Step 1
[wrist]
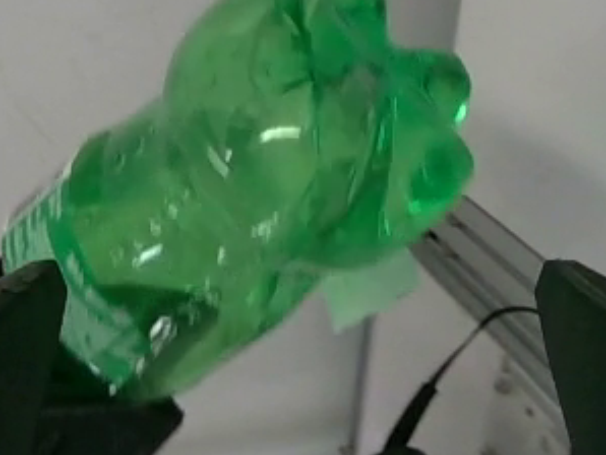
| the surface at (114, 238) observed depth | 17.7 cm |
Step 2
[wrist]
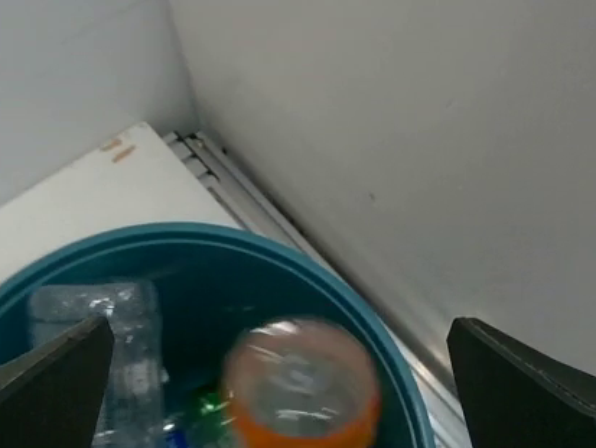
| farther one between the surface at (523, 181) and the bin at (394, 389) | the surface at (523, 181) |
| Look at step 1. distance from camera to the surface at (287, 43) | 14.4 cm |
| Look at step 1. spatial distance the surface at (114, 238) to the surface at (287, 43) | 6.2 cm |
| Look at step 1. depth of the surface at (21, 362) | 13.0 cm |
